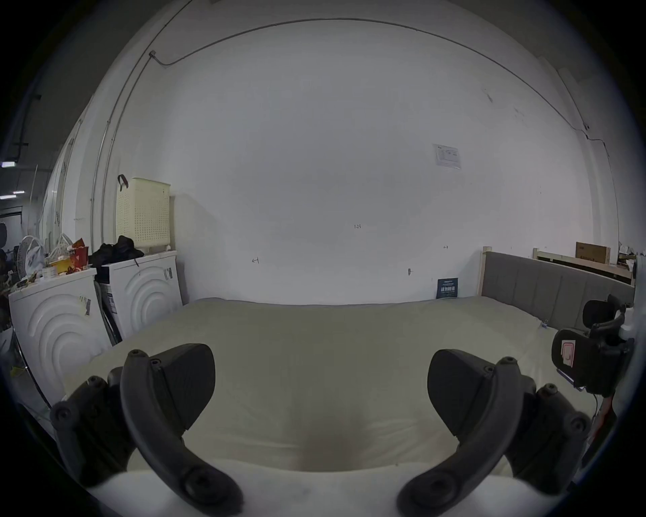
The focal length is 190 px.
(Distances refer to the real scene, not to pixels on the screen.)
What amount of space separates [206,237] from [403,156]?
56.22 inches

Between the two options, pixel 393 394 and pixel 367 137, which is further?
pixel 367 137

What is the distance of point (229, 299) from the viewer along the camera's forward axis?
4.030ft

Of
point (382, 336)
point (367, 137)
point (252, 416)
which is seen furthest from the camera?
point (367, 137)

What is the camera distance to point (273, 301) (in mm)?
1204

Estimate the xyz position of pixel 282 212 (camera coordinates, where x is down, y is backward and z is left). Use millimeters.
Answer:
(-287, -1123, 247)

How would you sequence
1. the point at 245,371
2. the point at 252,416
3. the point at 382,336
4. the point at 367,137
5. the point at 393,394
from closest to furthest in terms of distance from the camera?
the point at 252,416, the point at 393,394, the point at 245,371, the point at 382,336, the point at 367,137

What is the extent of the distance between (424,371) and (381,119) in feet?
4.547

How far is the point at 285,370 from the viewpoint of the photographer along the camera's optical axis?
529mm

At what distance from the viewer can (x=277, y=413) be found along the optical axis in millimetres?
355

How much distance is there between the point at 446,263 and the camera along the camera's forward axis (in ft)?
3.660

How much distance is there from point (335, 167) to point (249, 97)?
0.901 m

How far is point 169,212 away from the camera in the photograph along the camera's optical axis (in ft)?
3.540

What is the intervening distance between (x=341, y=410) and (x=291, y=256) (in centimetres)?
90.9

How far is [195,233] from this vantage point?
3.839 ft

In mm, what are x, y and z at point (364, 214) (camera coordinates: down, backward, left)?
(-270, -1103, -247)

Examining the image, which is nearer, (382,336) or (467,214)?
(382,336)

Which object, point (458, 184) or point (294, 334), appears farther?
point (458, 184)

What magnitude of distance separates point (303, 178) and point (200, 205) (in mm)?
757

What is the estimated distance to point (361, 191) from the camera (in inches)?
42.71

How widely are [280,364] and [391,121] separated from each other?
1.468 metres

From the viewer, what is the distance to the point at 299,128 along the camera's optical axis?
1.042 metres

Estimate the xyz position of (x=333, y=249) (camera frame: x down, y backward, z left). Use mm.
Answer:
(-57, -1140, -61)
